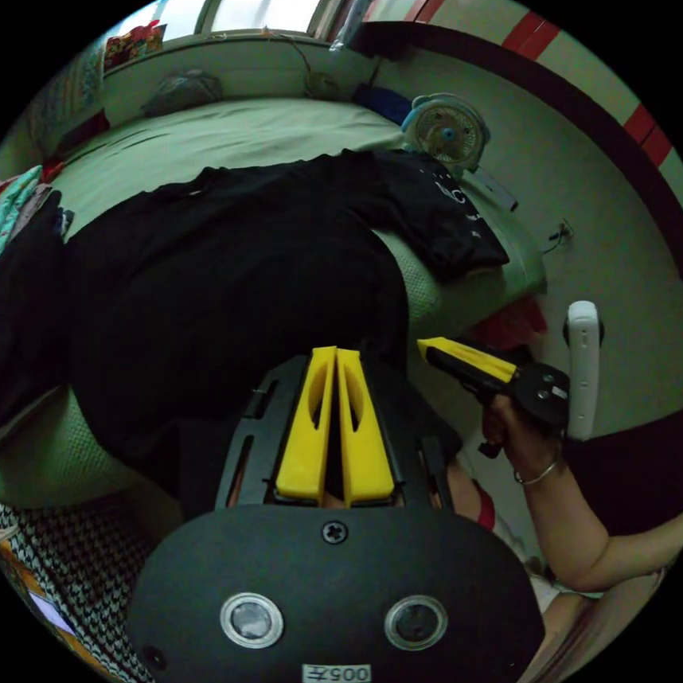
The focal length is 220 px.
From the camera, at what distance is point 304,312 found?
1.380ft

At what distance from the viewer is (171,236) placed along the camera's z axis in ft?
1.308

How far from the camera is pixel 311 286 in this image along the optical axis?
1.442ft

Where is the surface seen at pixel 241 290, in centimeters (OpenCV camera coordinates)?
(-19.0, -10.1, 40.0)

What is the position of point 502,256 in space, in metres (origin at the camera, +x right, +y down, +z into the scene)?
(0.564, -0.311, 0.644)

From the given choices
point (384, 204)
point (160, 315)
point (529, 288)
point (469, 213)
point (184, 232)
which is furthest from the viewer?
point (529, 288)

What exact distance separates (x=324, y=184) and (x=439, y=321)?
0.522 m

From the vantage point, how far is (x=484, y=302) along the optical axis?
696 millimetres

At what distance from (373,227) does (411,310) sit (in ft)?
0.827

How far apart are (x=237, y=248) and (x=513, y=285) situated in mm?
1048

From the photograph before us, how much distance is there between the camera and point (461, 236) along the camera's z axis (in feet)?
1.803

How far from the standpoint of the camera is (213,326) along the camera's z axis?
1.205 feet

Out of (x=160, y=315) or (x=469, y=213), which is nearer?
(x=160, y=315)

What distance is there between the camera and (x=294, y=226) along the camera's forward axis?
49.3 centimetres

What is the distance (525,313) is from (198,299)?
5.637 feet

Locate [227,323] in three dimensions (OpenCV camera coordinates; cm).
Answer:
(-20.6, -3.6, 37.6)

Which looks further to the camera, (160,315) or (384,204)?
(384,204)

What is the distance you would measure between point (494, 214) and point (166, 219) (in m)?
1.460

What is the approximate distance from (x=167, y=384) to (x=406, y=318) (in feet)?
1.685

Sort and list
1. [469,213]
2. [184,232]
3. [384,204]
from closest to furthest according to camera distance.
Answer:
[184,232] < [384,204] < [469,213]

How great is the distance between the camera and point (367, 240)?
52.3cm

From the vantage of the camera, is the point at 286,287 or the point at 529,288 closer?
the point at 286,287

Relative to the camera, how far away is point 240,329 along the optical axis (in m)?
0.380
